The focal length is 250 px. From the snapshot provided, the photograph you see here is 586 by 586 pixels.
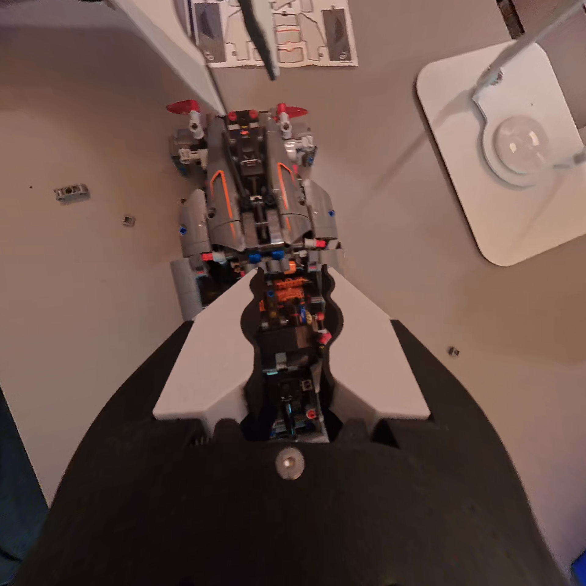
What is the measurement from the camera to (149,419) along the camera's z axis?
61 mm

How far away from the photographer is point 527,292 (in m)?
0.258

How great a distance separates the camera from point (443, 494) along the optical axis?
4.5 centimetres

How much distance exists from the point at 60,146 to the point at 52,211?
0.184ft

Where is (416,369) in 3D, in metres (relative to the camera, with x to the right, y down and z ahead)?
(0.037, 0.023, 0.074)

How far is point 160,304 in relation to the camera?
213mm

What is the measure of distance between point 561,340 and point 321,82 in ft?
1.192

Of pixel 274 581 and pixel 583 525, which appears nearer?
pixel 274 581

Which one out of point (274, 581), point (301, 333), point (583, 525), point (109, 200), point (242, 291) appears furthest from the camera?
point (583, 525)

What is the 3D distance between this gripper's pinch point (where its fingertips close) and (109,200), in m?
0.182

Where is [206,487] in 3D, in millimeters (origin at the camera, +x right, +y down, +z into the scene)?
(-16, 36, 46)

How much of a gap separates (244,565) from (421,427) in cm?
4.6

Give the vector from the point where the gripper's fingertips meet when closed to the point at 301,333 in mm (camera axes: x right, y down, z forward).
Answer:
(5, 45, 30)

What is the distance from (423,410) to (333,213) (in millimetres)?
161

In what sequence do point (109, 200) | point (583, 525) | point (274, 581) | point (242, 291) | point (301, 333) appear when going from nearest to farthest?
point (274, 581), point (242, 291), point (301, 333), point (109, 200), point (583, 525)

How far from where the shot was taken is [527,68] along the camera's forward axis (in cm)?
27.1

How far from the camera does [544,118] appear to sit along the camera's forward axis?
269mm

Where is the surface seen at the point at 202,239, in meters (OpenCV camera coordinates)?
(-0.064, -0.038, 0.174)

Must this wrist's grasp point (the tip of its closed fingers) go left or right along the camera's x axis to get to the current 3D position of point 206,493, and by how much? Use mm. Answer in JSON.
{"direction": "left", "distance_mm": 16}

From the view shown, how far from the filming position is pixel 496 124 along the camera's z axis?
0.845 feet

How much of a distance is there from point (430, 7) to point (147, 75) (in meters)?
0.304

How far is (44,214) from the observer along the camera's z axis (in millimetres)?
205

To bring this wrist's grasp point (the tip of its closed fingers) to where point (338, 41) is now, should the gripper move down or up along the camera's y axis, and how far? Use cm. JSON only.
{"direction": "up", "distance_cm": 23.9}

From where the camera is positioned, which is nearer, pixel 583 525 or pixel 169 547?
pixel 169 547

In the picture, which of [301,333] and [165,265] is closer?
[301,333]

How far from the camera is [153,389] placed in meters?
0.067

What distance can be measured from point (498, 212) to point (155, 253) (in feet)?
1.119
